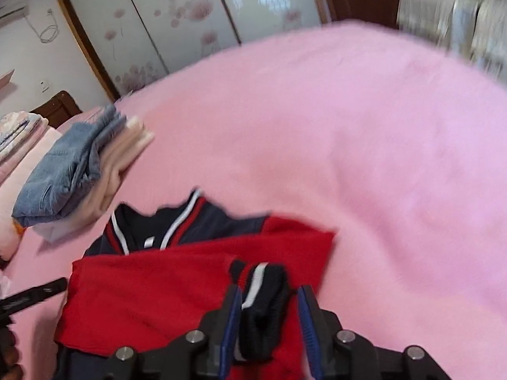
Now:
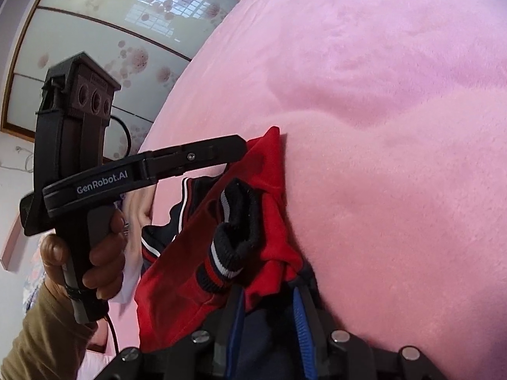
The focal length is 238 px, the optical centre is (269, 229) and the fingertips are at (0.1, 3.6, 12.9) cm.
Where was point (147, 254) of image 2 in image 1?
[110, 233]
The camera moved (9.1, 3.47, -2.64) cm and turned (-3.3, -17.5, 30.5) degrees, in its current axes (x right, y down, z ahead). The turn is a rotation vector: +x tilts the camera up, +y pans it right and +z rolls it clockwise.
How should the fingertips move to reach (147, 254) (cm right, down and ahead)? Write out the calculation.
Same point in image 1: (110, 233)
Lens distortion: large, but it has little effect on this depth
Corrected for the turn = (110, 233) rotated by (3.3, 17.5, -30.5) degrees = (214, 272)
Shift in x = 214 - 147 = 67 px
Pixels from centre = 214 - 269 = -55 px
Depth = (focal length × move right - pixels from centre × move ahead) / shift = (238 × 9.1 - (-55) × (-2.64)) / 67 = (2165.8 - 145.2) / 67 = 2020.6 / 67 = 30.2 cm
Right of the camera ≈ -17.4 cm
Down from the camera ≈ 3.5 cm
Offset = (right, down, depth) - fingertips = (-17.4, 3.5, 30.2) - (0.1, 3.6, 12.9) = (-17.5, -0.1, 17.3) cm
Between the fingers? no
